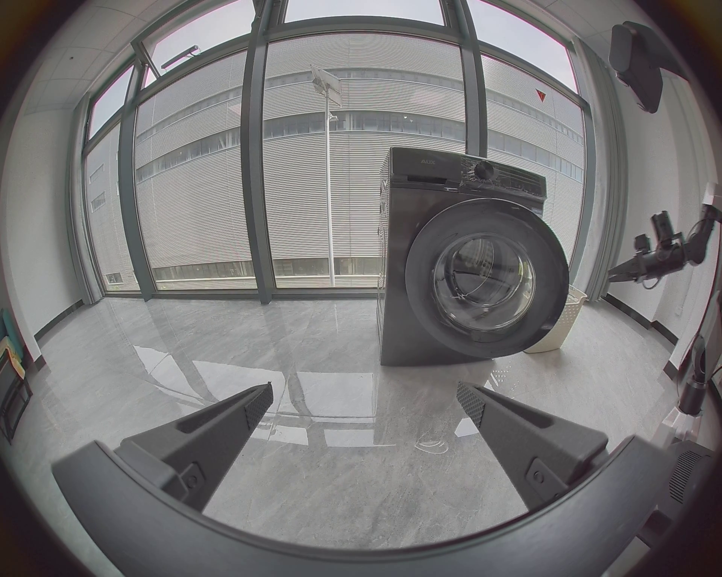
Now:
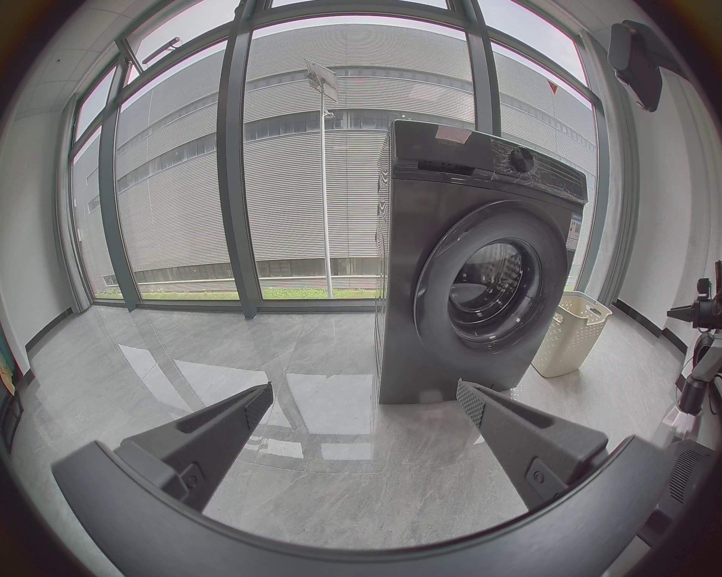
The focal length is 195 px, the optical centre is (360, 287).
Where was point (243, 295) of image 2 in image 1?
[260, 283]
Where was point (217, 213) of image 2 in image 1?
[237, 210]
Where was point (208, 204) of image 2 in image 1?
[229, 201]
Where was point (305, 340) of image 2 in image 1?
[317, 319]
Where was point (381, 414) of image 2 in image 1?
[382, 374]
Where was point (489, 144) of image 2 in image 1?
[458, 160]
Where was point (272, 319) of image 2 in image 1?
[285, 304]
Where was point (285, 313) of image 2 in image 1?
[297, 299]
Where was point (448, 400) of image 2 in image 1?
[438, 364]
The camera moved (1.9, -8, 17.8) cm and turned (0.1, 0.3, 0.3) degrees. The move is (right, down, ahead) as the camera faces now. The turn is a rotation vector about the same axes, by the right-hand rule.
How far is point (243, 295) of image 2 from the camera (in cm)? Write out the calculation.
In image 1: (260, 283)
Lens distortion: too large to triangulate
Estimated depth ≈ 112.3 cm
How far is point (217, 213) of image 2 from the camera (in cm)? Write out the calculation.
In image 1: (237, 210)
Lens distortion: too large to triangulate
Estimated depth ≈ 105.1 cm
